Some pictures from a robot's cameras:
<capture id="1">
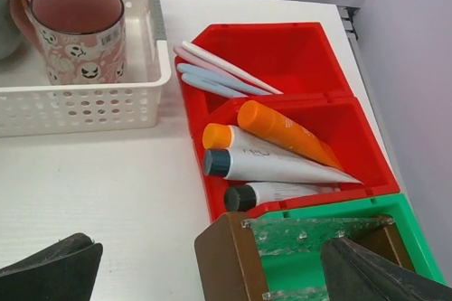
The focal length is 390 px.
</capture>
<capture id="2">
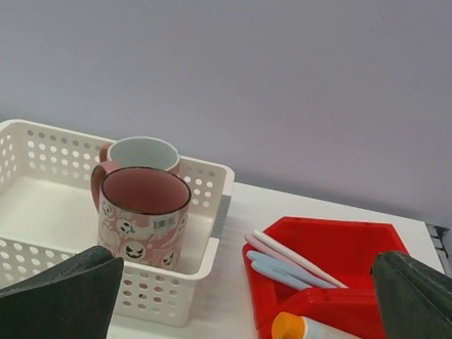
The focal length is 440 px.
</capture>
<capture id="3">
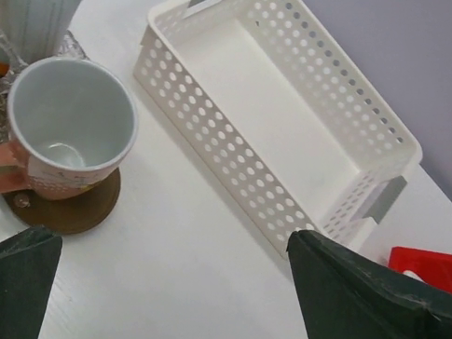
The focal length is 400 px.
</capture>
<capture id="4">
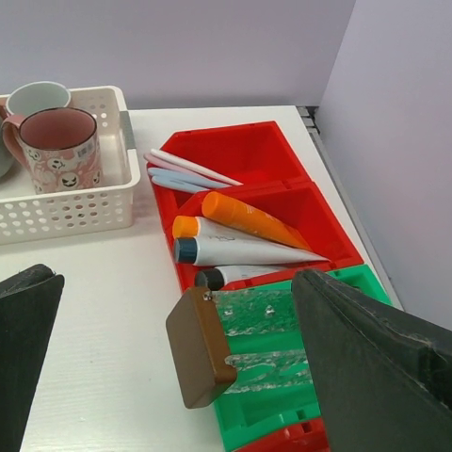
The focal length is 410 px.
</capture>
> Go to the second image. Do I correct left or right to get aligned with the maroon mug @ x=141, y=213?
left
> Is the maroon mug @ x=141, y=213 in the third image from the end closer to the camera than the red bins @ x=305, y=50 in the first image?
Yes
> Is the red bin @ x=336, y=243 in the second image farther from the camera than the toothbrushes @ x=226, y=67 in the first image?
Yes
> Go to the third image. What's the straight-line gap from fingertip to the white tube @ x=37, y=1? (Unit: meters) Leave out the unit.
0.181
